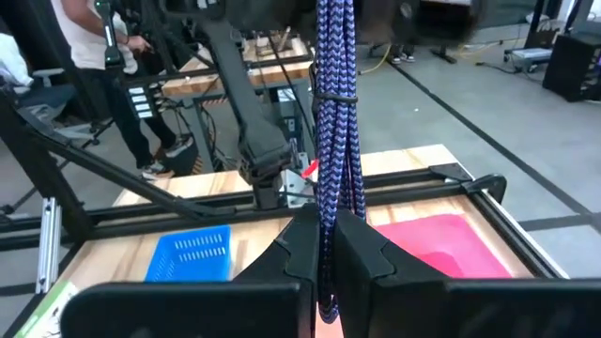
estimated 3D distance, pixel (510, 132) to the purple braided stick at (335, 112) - 108.9 inches
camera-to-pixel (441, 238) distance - 17.9 inches
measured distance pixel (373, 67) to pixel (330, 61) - 170.6 inches
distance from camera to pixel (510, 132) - 91.6 inches
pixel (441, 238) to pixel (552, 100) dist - 122.8 inches
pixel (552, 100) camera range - 106.1 inches
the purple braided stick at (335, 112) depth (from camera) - 3.8 inches
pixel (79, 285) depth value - 19.1 inches
